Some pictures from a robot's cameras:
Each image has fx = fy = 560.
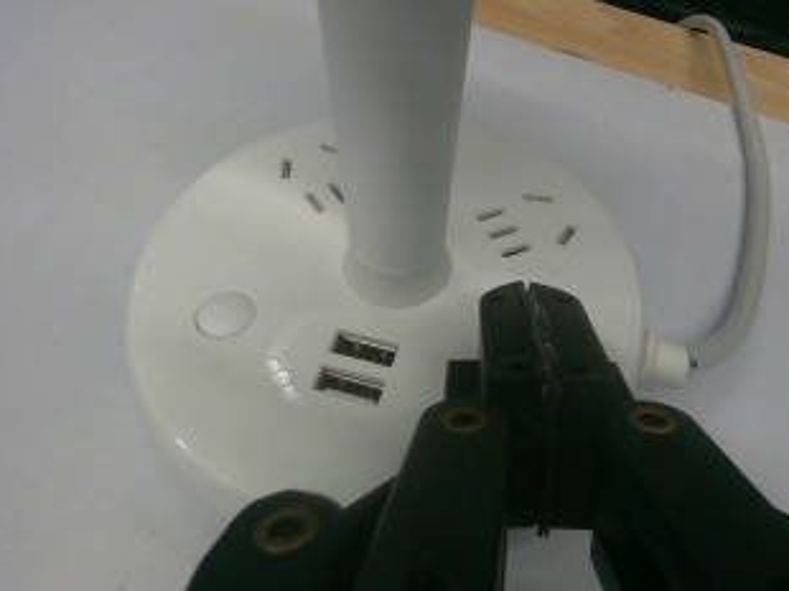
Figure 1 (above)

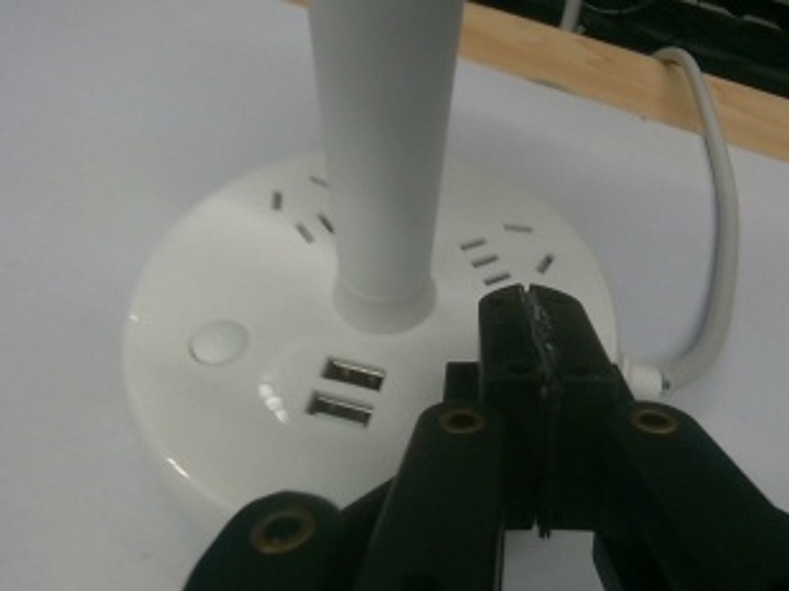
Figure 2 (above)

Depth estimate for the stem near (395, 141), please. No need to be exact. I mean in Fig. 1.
About 9 centimetres
